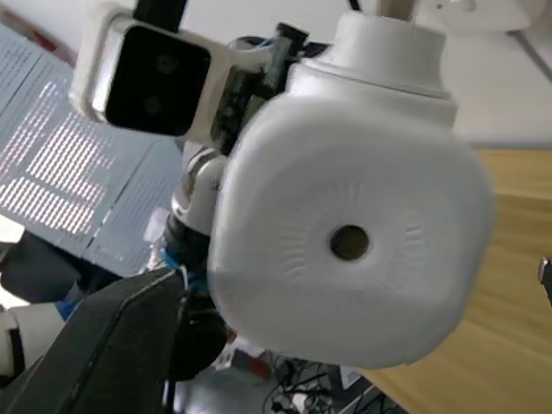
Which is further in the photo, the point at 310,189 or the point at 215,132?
the point at 215,132

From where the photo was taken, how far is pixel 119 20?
19.9 centimetres

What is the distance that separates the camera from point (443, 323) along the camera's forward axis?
10.3 cm

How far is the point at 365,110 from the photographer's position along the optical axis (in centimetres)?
9.7

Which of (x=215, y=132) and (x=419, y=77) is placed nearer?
(x=419, y=77)

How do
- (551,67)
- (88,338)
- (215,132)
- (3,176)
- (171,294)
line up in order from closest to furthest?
(88,338) → (171,294) → (215,132) → (551,67) → (3,176)

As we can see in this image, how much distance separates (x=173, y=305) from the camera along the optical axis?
93 mm

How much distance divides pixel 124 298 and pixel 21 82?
1282mm

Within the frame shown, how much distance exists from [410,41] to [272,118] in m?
0.033

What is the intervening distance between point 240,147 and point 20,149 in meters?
1.259

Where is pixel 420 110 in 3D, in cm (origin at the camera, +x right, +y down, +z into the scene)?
(2.9, -1.9, 10.1)

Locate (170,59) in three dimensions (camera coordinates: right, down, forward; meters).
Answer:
(-0.040, -0.056, 0.202)

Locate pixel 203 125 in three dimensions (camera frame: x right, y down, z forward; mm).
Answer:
(-29, -33, 219)

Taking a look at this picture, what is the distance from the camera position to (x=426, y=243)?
9.9 centimetres

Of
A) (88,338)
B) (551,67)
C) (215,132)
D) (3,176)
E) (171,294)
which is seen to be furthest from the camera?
(3,176)

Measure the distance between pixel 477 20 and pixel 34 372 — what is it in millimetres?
344

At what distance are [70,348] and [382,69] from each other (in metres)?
0.076

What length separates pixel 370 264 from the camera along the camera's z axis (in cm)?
10.3

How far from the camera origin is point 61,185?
1.255 m

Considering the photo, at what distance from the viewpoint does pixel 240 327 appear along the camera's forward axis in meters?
0.109

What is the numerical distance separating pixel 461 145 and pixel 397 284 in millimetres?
30

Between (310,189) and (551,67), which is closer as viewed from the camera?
(310,189)

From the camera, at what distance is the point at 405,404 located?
0.451 metres
